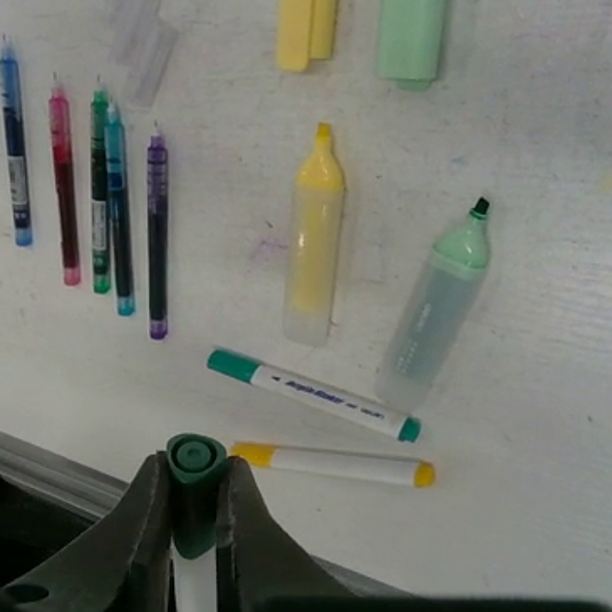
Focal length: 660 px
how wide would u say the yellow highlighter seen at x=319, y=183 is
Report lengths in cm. 2.1 cm
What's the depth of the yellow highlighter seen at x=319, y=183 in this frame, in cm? 28.8 cm
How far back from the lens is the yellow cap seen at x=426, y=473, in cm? 32.8 cm
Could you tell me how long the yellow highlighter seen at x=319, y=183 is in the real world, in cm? 10.4 cm
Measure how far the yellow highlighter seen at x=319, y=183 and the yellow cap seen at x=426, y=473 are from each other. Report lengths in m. 0.150 m
